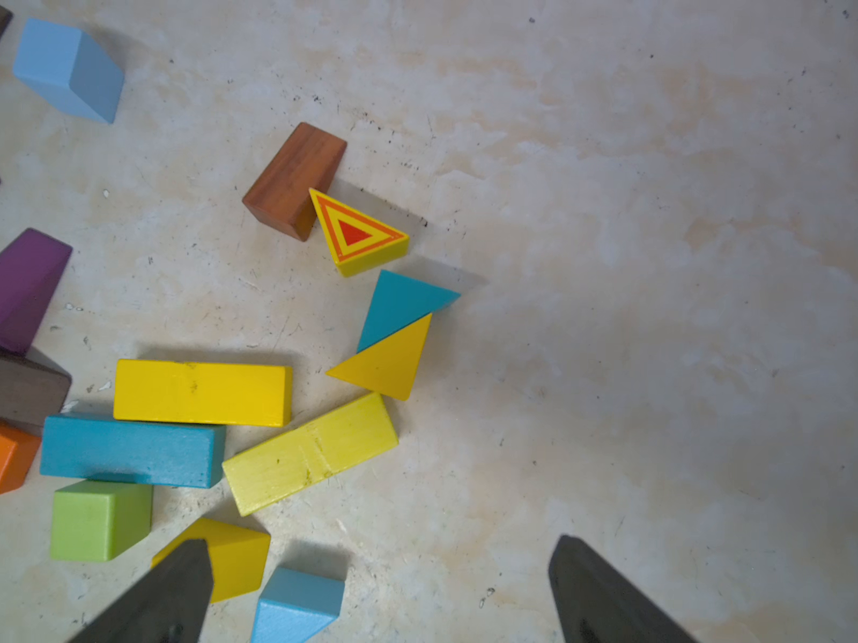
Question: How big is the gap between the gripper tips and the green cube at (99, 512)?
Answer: about 0.16 metres

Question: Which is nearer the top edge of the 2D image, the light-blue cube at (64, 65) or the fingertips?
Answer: the light-blue cube at (64, 65)

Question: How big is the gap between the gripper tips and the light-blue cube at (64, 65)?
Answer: about 0.26 metres

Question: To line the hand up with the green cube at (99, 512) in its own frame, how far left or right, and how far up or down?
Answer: left: 0.14 metres / down: 0.06 metres

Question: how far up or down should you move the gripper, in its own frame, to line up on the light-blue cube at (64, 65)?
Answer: up: 0.12 metres

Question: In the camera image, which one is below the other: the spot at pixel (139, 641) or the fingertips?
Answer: the spot at pixel (139, 641)

